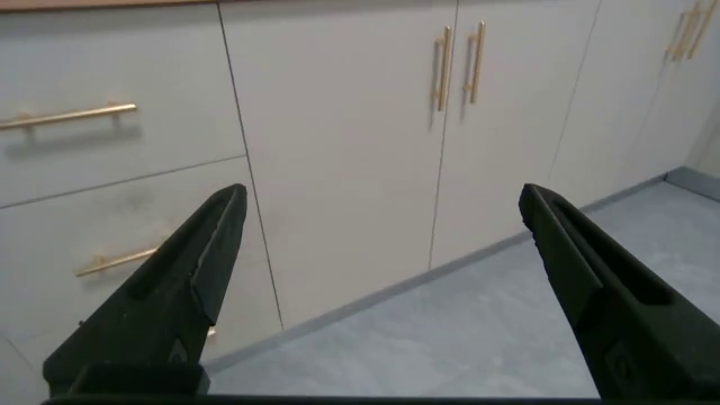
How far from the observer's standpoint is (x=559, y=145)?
99.3cm

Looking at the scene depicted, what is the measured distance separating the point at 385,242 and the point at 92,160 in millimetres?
575

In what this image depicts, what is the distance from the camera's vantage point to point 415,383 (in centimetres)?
84.3

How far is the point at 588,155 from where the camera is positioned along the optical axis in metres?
1.100

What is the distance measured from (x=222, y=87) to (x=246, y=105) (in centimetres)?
4.3

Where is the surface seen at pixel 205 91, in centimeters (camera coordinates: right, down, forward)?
(-21.1, -15.5, 50.5)

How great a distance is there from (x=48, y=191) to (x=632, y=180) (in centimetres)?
166.4

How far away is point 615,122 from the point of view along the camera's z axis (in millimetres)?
1074

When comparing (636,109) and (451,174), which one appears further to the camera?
(636,109)

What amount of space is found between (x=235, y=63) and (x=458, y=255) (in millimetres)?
780

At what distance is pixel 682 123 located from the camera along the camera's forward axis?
1.300 metres

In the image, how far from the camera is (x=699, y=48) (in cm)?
108.1

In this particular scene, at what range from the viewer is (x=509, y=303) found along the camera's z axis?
40.17 inches

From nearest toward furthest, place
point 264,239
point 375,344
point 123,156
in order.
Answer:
point 123,156 < point 264,239 < point 375,344

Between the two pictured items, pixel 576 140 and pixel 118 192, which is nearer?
pixel 118 192

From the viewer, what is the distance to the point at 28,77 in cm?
40.8

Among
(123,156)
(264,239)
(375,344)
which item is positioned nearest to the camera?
(123,156)

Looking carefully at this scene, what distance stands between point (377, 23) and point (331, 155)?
0.751 ft

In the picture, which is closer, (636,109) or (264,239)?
(264,239)

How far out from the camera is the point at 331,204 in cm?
71.6

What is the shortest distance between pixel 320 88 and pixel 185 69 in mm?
196

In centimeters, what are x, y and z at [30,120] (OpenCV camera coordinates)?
(-37.4, -9.5, 41.8)

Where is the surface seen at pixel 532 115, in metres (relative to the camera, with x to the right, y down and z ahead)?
(0.421, -0.214, 0.882)
